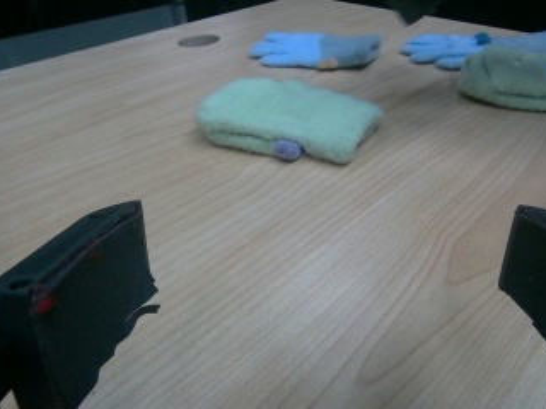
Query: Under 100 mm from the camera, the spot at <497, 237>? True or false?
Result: False
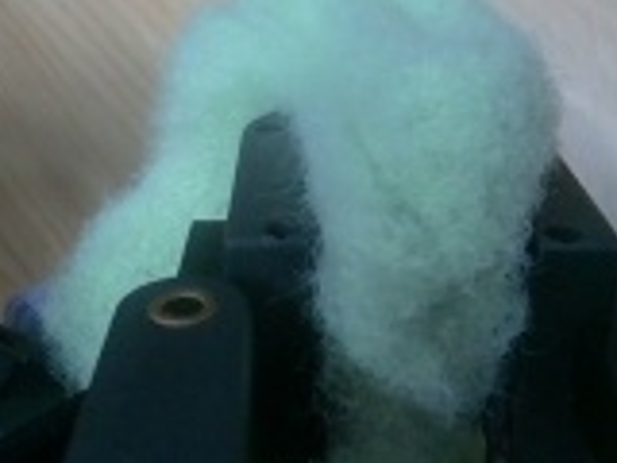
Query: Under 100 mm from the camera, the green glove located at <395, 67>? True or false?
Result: True
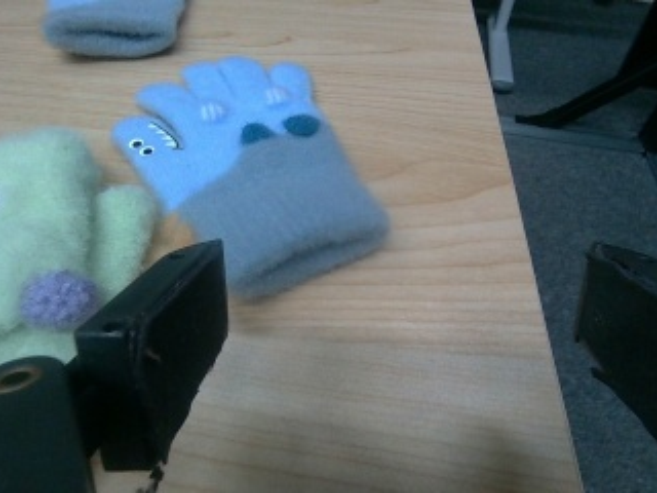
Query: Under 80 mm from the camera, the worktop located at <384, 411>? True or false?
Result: False
